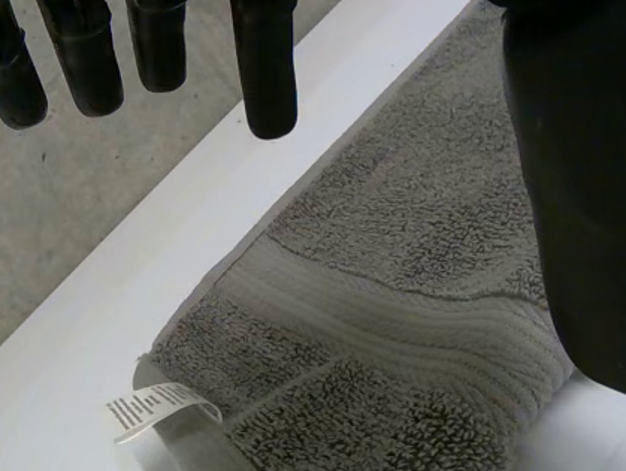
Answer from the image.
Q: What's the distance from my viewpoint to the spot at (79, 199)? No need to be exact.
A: That's 59 centimetres.
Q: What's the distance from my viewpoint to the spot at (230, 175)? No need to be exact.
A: That's 55 centimetres.
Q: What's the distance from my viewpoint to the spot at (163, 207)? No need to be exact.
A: That's 58 centimetres.
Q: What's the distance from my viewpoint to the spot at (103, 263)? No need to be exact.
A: That's 56 centimetres.
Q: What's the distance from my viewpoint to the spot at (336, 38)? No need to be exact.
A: That's 65 centimetres.
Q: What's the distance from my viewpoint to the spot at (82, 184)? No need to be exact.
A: That's 59 centimetres.
